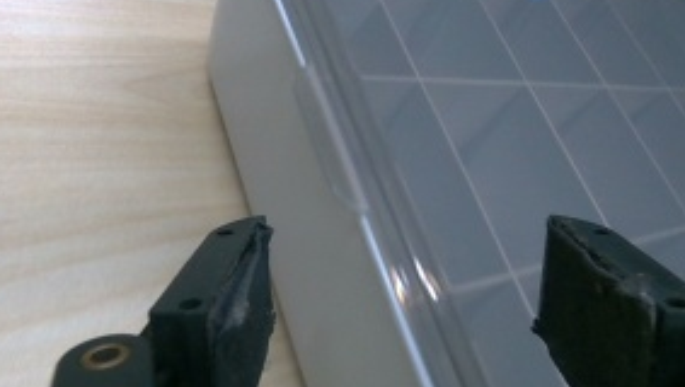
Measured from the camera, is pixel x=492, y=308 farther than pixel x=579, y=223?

Yes

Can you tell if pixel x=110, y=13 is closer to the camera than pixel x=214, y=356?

No

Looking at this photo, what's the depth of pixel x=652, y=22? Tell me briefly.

Roughly 30.0 cm.

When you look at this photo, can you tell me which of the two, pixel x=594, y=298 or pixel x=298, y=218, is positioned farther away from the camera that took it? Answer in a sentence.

I'd go with pixel x=298, y=218.

